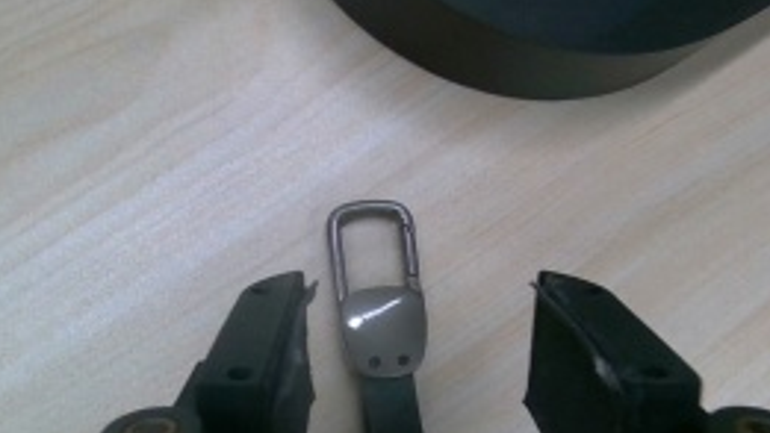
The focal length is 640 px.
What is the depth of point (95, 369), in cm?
14.5
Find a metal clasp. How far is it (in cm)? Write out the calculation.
Position in the image: (385, 310)
Opposite edges: (366, 200), (390, 375)
Span in the image = sqrt((390 - 366)**2 + (375 - 200)**2) = 177 px
Physical span ~ 4.3 cm
Distance from the camera = focal length * physical span / span in the image = 640 * 4.3 / 177 = 15.5 cm
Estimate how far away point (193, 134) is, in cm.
15.3
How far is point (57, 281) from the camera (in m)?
0.145
